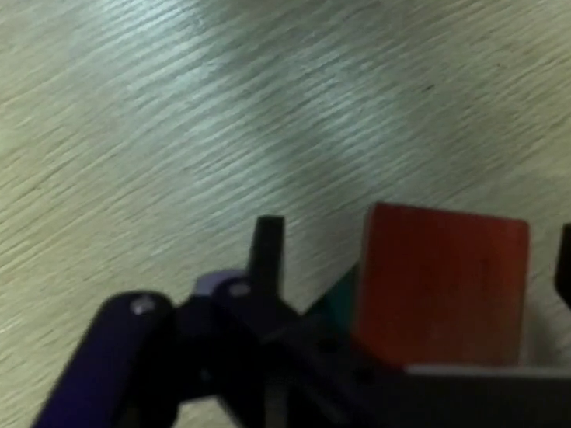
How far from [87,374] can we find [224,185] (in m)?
0.145

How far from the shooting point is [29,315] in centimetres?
23.7

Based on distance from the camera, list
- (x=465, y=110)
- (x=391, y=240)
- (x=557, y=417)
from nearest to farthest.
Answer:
(x=557, y=417) → (x=391, y=240) → (x=465, y=110)

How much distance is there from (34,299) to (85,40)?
111 mm

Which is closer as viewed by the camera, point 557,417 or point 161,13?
point 557,417

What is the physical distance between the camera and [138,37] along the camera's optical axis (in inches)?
9.63

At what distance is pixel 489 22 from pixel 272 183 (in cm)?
11.2

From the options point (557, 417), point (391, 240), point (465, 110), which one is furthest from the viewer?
point (465, 110)

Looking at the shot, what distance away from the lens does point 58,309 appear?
236mm

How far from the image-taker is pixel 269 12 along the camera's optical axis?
0.240m

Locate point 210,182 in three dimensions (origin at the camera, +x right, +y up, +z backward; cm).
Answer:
(-3.1, 1.3, -23.5)

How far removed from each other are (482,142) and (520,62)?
3.7cm

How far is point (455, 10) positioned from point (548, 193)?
0.277ft

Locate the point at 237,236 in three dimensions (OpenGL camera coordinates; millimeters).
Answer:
(-19, -9, -231)

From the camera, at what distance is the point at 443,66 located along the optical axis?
0.757 feet

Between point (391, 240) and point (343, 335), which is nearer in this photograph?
point (343, 335)

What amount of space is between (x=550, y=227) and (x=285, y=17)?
138mm

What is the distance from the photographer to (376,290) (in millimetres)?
174

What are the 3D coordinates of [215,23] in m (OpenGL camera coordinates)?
(-0.030, 0.082, -0.242)

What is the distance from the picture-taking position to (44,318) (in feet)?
0.774

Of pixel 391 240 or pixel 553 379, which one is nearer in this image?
pixel 553 379

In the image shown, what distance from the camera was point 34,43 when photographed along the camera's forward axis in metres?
0.249

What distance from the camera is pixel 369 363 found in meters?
0.090
